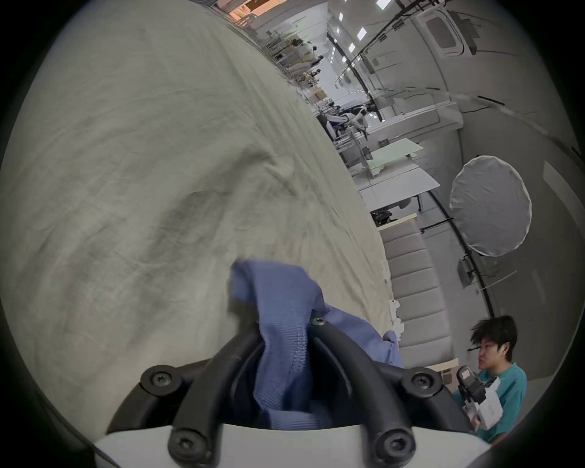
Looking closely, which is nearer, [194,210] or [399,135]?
[194,210]

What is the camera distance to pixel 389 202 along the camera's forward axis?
8.935ft

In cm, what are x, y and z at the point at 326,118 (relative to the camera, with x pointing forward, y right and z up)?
(329.3, 75.5, 259.8)

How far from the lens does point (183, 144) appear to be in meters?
0.099

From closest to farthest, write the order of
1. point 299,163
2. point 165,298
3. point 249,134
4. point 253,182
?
1. point 165,298
2. point 253,182
3. point 249,134
4. point 299,163

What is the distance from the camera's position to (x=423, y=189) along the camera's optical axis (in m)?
2.383

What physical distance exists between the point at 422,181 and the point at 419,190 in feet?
1.037

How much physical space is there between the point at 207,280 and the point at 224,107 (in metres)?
0.183

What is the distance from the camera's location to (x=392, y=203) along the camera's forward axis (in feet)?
8.747

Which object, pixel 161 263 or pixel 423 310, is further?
pixel 423 310

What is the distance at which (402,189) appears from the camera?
275.2cm

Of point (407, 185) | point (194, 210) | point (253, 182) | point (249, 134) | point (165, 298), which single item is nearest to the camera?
point (165, 298)

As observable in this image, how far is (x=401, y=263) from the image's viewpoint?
3.576 ft

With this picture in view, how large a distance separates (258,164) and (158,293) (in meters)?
0.154

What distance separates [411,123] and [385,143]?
128.3 cm

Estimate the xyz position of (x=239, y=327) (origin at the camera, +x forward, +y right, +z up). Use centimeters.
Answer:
(9.4, -3.3, -5.7)

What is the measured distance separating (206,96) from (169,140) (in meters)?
0.092

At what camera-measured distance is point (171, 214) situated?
3.24 inches

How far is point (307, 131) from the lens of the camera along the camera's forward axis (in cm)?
44.8

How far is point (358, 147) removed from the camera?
11.608ft

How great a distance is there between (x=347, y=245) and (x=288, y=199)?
0.214 m

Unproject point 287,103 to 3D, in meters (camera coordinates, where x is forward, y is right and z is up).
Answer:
(0.394, -0.014, 0.364)
